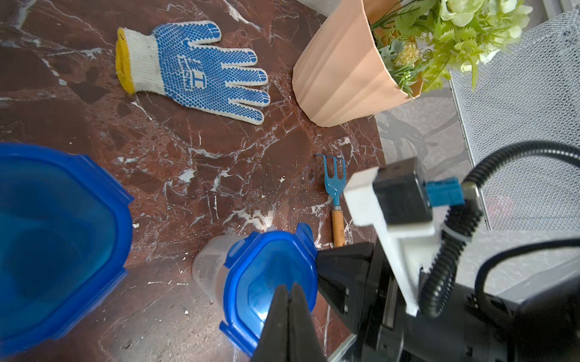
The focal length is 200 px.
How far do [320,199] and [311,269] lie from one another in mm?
243

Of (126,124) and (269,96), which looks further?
(269,96)

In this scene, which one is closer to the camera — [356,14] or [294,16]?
[356,14]

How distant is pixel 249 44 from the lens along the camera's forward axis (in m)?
0.38

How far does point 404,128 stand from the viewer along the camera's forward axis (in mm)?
646

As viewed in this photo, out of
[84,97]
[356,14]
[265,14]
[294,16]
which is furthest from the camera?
[294,16]

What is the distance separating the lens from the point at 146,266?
9.05 inches

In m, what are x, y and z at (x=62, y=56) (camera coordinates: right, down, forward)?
(-0.242, -0.124, 0.217)

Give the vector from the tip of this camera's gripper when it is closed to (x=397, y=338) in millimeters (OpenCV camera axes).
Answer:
(65, 38, 26)

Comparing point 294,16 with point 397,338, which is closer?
point 397,338

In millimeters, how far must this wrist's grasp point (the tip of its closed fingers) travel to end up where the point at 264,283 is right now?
70

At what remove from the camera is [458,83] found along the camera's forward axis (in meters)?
0.49

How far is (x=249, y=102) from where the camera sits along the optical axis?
0.35 m

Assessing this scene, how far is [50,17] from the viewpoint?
0.711ft

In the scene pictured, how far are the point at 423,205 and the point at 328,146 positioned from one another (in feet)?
1.20

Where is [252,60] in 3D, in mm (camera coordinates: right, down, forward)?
(-64, -202, 366)

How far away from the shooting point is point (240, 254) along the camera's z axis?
6.18 inches

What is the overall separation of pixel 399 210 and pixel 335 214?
11.79 inches

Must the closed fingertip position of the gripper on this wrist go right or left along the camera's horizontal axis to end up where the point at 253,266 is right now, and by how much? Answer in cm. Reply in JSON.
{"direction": "left", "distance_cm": 2.7}

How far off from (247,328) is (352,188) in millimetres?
116

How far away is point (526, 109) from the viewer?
0.44 m

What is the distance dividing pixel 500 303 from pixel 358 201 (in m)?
0.12

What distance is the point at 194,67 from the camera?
0.966 feet

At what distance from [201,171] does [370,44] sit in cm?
28.1

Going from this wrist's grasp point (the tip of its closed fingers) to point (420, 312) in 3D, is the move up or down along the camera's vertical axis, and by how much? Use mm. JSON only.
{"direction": "down", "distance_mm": 30}

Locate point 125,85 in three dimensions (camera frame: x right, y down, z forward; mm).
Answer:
(-193, -105, 239)

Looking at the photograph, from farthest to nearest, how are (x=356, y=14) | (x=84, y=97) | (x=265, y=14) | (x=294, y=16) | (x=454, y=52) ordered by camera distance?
(x=294, y=16)
(x=265, y=14)
(x=454, y=52)
(x=356, y=14)
(x=84, y=97)
